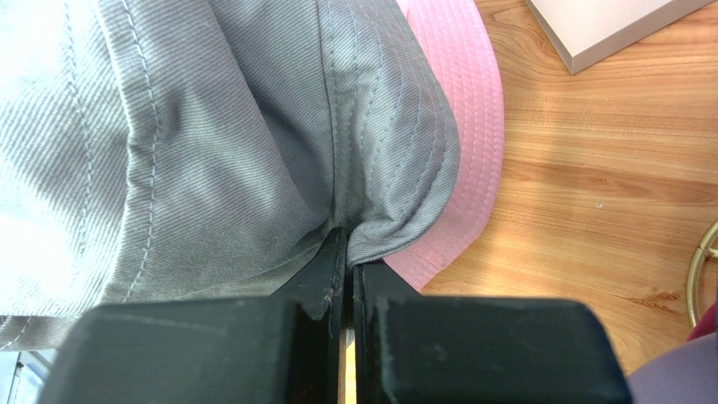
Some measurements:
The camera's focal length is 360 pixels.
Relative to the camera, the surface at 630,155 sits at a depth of 0.215 m.
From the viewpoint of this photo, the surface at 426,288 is 0.263 m away.
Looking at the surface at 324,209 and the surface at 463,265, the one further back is the surface at 463,265.
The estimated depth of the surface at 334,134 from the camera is 0.117 m.
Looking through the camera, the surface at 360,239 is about 0.115 m away.
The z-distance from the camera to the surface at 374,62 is 0.107 m.
